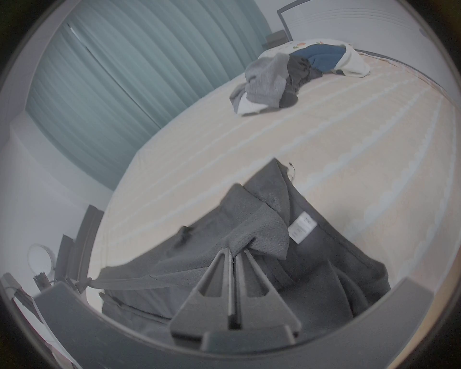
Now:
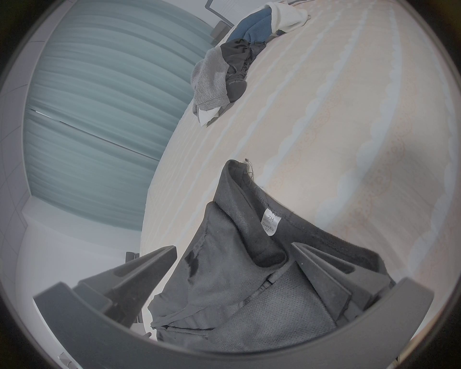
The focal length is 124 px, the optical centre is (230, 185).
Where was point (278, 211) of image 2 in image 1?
[315, 217]
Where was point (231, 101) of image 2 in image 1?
[279, 106]
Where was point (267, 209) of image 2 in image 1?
[304, 212]
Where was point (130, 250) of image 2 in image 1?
[94, 204]
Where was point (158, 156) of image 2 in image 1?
[162, 122]
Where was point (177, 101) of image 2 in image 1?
[206, 80]
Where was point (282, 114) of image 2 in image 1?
[331, 142]
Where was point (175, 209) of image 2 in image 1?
[176, 181]
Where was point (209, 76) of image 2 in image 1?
[273, 74]
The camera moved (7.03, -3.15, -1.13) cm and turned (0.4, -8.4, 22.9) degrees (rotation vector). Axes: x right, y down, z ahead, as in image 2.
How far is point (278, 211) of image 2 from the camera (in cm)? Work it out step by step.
Match in image 1: (315, 217)
Lens distortion: too large to triangulate
Depth by eye ~ 11.5 cm
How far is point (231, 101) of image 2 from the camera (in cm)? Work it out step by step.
Match in image 1: (279, 106)
Lens distortion: too large to triangulate
Depth by eye ~ 26.0 cm
